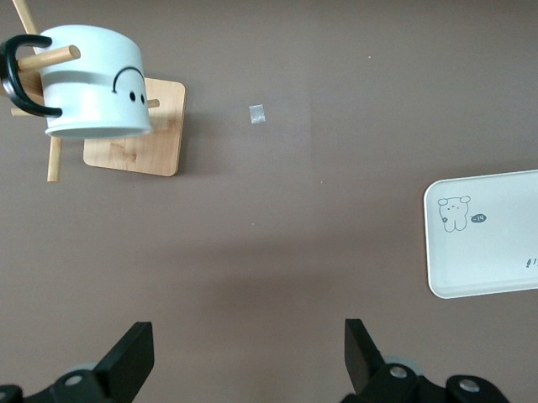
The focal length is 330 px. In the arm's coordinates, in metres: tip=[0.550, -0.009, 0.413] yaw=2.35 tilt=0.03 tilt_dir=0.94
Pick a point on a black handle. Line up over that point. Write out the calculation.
Black handle: pixel (27, 105)
Where the gripper would land: (264, 213)
Offset right in the image ~ -0.175 m
Offset up in the image ~ 0.132 m
Image right, in the arm's axes = (cos(yaw), sin(yaw)) = (cos(2.35), sin(2.35)) = (-0.703, 0.711)
Image up, in the arm's axes = (-sin(yaw), cos(yaw)) = (-0.711, -0.703)
Move = offset right * image right + offset up * image up = -0.175 * (-0.703, 0.711) + 0.132 * (-0.711, -0.703) = (0.029, -0.217) m
Target = tip + move = (0.550, -0.009) + (0.029, -0.217) = (0.579, -0.226) m
Distance to move = sqrt(0.029**2 + (-0.217)**2) = 0.219 m
Lined up before moving (within 0.02 m)? 0.219 >= 0.02, so no
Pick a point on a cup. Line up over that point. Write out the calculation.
Cup: pixel (94, 92)
Where the gripper would land: (264, 213)
Offset right in the image ~ -0.137 m
Offset up in the image ~ 0.147 m
Image right, in the arm's axes = (cos(yaw), sin(yaw)) = (cos(2.35), sin(2.35)) = (-0.703, 0.711)
Image up, in the arm's axes = (-sin(yaw), cos(yaw)) = (-0.711, -0.703)
Move = offset right * image right + offset up * image up = -0.137 * (-0.703, 0.711) + 0.147 * (-0.711, -0.703) = (-0.008, -0.201) m
Target = tip + move = (0.550, -0.009) + (-0.008, -0.201) = (0.542, -0.210) m
Distance to move = sqrt((-0.008)**2 + (-0.201)**2) = 0.201 m
Lined up before moving (within 0.02 m)? 0.201 >= 0.02, so no
